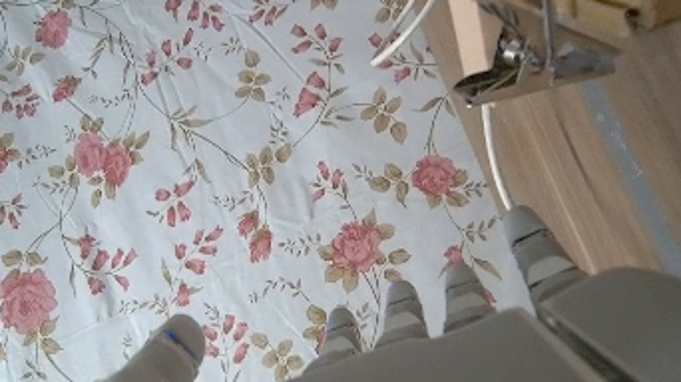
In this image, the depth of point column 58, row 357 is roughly 20.7 inches.
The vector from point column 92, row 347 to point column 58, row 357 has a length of 2.0 inches.
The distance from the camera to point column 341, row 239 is 20.6 inches.
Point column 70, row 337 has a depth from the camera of 20.9 inches.
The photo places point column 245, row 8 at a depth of 24.2 inches.
